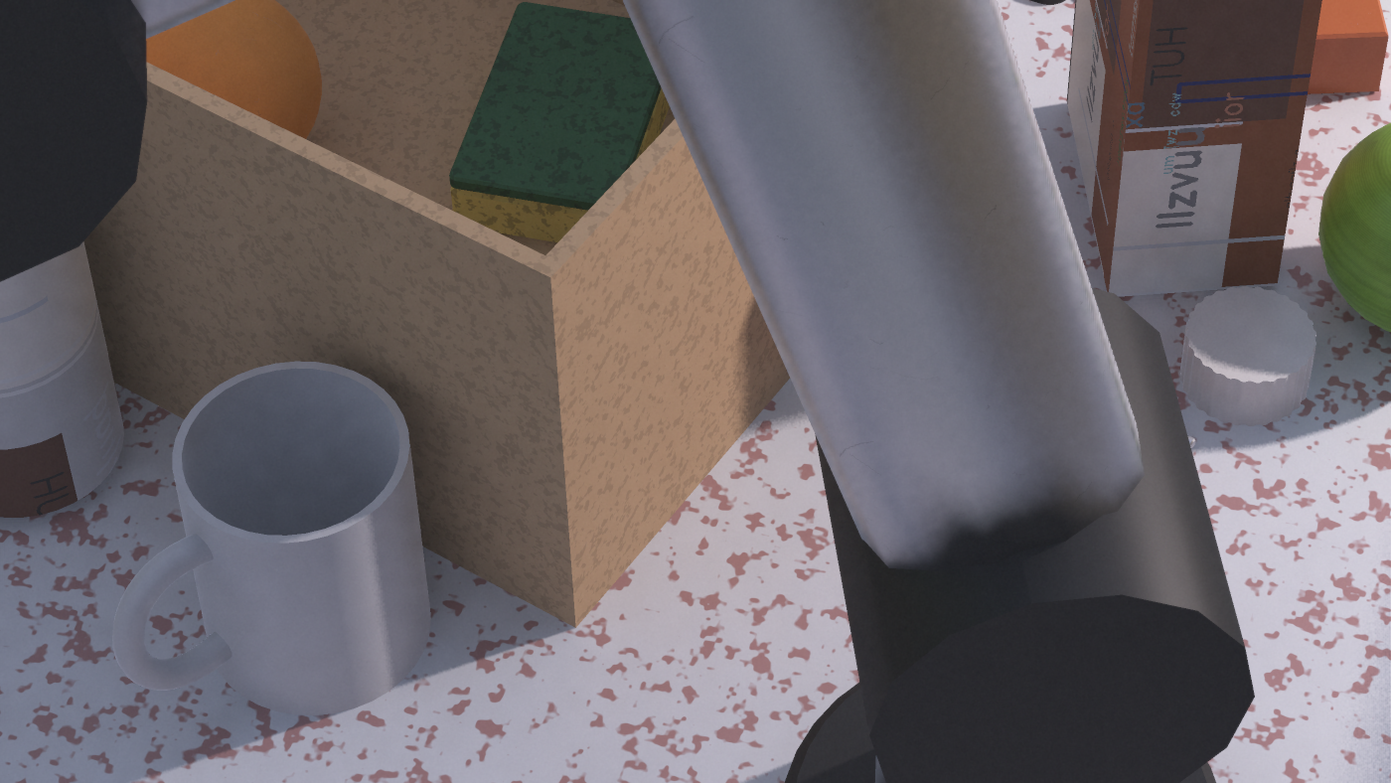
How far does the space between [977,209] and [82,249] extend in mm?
416

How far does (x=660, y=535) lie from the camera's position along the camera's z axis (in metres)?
1.184

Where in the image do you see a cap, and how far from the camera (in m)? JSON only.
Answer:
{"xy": [1248, 356], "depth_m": 1.202}

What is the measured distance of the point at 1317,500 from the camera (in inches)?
46.81

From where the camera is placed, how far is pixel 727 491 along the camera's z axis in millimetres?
1196

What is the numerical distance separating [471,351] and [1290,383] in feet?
0.973

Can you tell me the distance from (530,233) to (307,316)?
15.8cm

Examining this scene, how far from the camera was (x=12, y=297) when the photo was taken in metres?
1.109

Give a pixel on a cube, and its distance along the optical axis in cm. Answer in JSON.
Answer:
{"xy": [1348, 48], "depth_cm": 129.8}

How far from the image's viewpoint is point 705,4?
753mm

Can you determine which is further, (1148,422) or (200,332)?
(200,332)

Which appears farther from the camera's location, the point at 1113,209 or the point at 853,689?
the point at 1113,209

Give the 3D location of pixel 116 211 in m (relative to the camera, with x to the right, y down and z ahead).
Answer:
(-0.190, -0.059, 1.153)

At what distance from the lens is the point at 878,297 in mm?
825

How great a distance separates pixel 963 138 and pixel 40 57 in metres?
0.216

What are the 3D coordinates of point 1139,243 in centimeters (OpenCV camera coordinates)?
(15.5, -5.2, 123.0)

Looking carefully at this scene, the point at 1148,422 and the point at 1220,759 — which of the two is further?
the point at 1220,759

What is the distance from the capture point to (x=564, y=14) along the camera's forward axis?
51.58 inches

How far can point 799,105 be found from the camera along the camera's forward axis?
0.775 m
